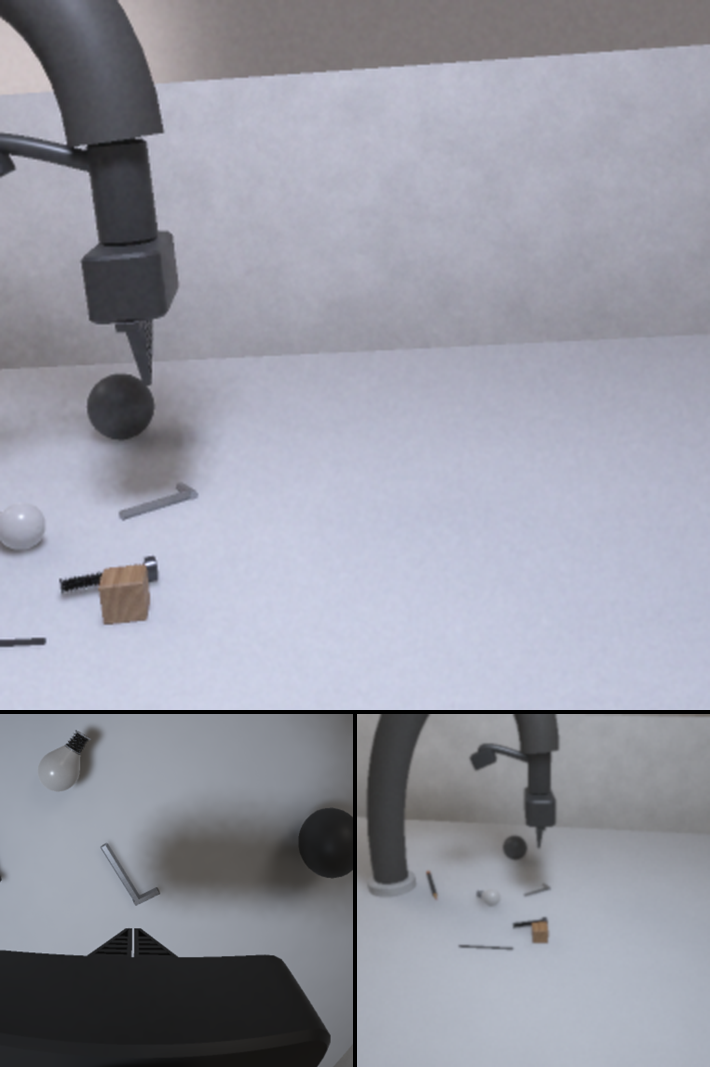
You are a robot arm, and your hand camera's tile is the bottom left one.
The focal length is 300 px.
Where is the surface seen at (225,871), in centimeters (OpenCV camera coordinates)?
(4.2, -1.7, 25.3)

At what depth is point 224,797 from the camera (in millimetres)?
228

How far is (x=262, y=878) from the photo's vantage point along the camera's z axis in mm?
259

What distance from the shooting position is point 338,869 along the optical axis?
0.20 metres

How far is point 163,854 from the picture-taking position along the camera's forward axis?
242 millimetres

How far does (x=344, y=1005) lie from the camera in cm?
35.1

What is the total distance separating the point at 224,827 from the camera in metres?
0.24

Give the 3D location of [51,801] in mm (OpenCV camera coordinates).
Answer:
(-97, -71, 214)

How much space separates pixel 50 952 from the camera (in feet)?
0.89

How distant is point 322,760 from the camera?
0.725 feet

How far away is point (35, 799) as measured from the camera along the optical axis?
8.33 inches
